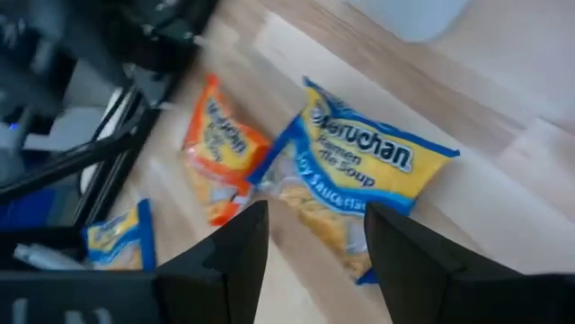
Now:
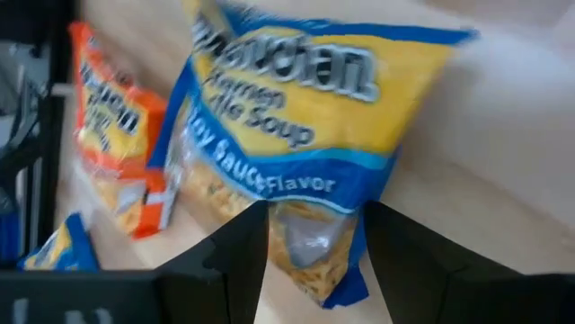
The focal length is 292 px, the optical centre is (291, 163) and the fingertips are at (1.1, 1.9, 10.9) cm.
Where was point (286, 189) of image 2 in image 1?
[354, 208]
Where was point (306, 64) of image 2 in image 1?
[377, 147]
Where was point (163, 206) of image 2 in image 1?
[240, 206]
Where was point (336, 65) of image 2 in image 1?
[393, 151]
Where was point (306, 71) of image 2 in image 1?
[376, 150]
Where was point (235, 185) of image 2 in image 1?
[322, 201]
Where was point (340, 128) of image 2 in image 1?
[390, 182]
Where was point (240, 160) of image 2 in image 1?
[327, 187]
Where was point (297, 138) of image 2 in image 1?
[366, 182]
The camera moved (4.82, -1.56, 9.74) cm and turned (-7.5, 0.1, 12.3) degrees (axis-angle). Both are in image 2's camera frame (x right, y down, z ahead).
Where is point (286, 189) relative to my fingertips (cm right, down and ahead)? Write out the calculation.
Match in image 1: (354, 208)
Lens distortion: small
Corrected for the turn = (354, 208) rotated by (7.5, -0.1, -12.3) degrees = (357, 155)
Parallax in x = 357 − 286 = 71 px
Pixels from centre = 357 − 291 = 66 px
Depth = (focal length × move right − pixels from centre × move ahead) ÷ parallax = (292 × 4.82 − 66 × 9.74) ÷ 71 = (1407.44 − 642.84) ÷ 71 = 764.6 ÷ 71 = 10.8 cm
Right of the camera = (x − centre x) × depth ÷ focal length = (286 − 291) × 10.8 ÷ 292 = -0.2 cm
Down from the camera = (y − centre y) × depth ÷ focal length = (189 − 163) × 10.8 ÷ 292 = 1.0 cm
From the fingertips = (right, down, depth) − fingertips = (-0.2, 1.0, 10.8) − (1.1, 1.9, 10.9) = (-1.3, -0.9, -0.1) cm
Between the fingers? yes
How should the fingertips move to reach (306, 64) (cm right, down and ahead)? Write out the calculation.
Match in image 1: (377, 147)
Lens distortion: small
Corrected for the turn = (377, 147) rotated by (7.5, -0.1, -12.3) degrees = (369, 90)
Parallax in x = 369 − 306 = 63 px
Pixels from centre = 369 − 291 = 78 px
Depth = (focal length × move right − pixels from centre × move ahead) ÷ parallax = (292 × 4.82 − 78 × 9.74) ÷ 63 = (1407.44 − 759.72) ÷ 63 = 647.72 ÷ 63 = 10.3 cm
Right of the camera = (x − centre x) × depth ÷ focal length = (306 − 291) × 10.3 ÷ 292 = 0.5 cm
Down from the camera = (y − centre y) × depth ÷ focal length = (64 − 163) × 10.3 ÷ 292 = -3.5 cm
From the fingertips = (right, down, depth) − fingertips = (0.5, -3.5, 10.3) − (1.1, 1.9, 10.9) = (-0.6, -5.4, -0.6) cm
Between the fingers? no
